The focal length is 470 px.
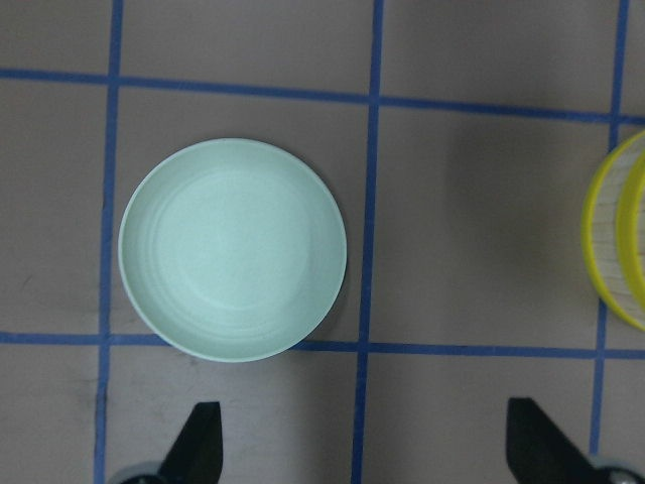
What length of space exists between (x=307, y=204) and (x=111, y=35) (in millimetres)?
236

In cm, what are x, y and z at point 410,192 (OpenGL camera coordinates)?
(8.1, 4.8, -45.2)

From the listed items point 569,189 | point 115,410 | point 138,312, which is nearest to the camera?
point 138,312

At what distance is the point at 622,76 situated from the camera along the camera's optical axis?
46.7 centimetres

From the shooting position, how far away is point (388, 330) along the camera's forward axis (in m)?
0.454

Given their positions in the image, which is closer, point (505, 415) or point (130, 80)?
point (130, 80)

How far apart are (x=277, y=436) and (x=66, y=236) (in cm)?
27.2

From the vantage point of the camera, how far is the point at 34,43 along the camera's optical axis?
42.0 cm

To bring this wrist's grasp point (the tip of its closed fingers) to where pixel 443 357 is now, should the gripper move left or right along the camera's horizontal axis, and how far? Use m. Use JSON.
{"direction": "right", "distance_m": 0.103}

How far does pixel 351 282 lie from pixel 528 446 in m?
0.320

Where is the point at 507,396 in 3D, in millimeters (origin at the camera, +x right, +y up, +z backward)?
(180, -156, -466)

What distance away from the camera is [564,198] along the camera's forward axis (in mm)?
465

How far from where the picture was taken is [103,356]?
432mm

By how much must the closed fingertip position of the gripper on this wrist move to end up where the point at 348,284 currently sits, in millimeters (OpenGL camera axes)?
(9, 16, -289)

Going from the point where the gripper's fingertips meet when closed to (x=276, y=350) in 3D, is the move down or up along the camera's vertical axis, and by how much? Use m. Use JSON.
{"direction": "down", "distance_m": 0.040}

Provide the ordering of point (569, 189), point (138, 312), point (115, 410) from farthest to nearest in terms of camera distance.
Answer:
point (569, 189), point (115, 410), point (138, 312)

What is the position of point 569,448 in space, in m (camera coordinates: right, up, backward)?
(0.061, -0.052, -0.116)

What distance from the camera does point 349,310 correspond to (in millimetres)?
450

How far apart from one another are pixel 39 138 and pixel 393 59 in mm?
335

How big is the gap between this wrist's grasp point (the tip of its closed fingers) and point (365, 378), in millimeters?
303

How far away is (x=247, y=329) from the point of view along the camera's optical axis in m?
0.436

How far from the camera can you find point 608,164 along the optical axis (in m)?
0.452

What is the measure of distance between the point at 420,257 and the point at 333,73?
19.6 cm

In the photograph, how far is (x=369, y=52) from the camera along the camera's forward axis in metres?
0.445

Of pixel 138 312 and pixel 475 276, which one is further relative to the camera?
pixel 475 276

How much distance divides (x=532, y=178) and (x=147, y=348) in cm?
40.6
